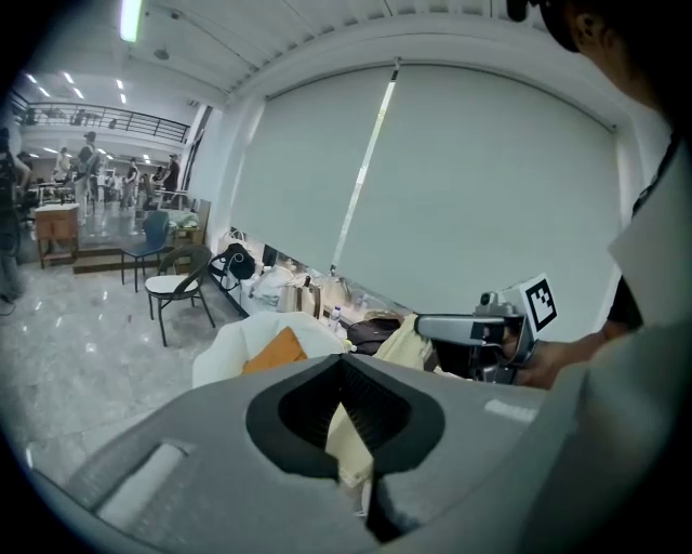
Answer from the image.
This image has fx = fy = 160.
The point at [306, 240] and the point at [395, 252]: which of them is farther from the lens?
the point at [306, 240]
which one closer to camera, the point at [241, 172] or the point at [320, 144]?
the point at [320, 144]
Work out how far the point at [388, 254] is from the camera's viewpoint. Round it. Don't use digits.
ninety-four centimetres
